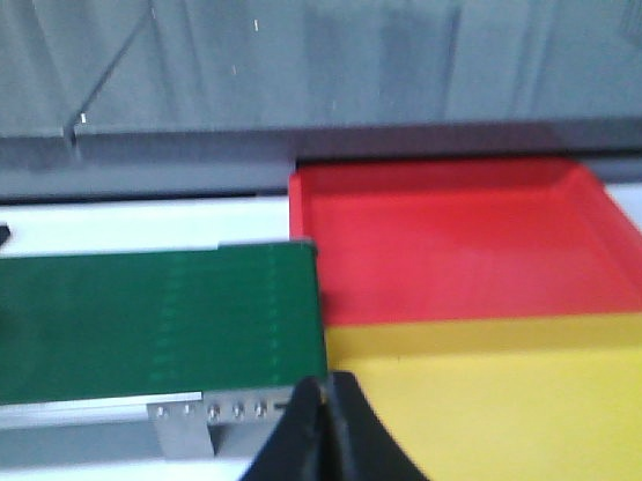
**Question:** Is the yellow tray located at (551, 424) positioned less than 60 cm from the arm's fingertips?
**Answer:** yes

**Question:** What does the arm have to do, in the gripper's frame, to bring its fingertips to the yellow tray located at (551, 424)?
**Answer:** 15.9 cm right, 17.8 cm down, 24.4 cm forward

